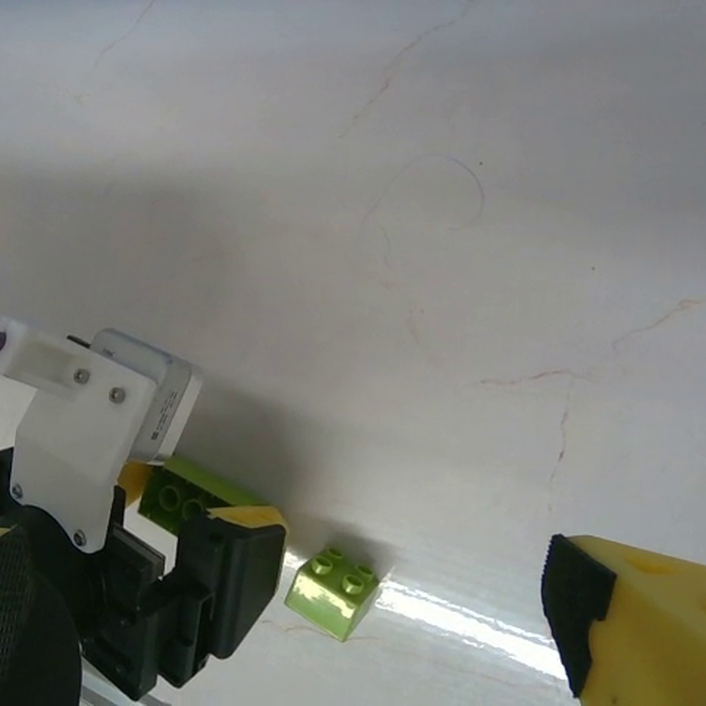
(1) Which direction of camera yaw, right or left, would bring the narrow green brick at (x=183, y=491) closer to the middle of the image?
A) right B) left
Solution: B
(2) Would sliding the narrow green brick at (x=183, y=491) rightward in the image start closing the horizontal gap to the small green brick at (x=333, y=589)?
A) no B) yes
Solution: B
